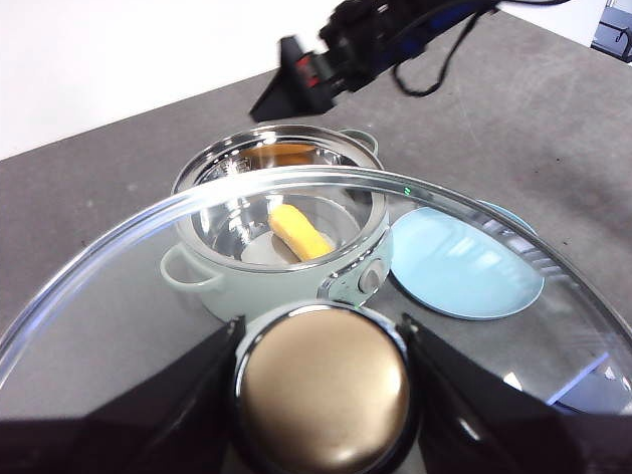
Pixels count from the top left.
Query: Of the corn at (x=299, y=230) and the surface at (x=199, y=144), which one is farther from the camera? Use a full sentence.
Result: Of the surface at (x=199, y=144) and the corn at (x=299, y=230), the one with the larger depth is the surface at (x=199, y=144).
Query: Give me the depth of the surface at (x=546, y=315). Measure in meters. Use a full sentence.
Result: From where the picture was taken, the surface at (x=546, y=315) is about 0.529 meters away.
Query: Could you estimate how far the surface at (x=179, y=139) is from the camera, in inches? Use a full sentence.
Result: The surface at (x=179, y=139) has a depth from the camera of 31.4 inches.
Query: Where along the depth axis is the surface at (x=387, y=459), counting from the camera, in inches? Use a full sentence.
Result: Measured from the camera, the surface at (x=387, y=459) is 3.6 inches away.
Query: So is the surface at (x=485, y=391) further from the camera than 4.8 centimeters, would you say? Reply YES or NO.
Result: YES.
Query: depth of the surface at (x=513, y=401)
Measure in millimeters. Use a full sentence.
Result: From the viewpoint of this photo, the surface at (x=513, y=401) is 83 millimeters away.
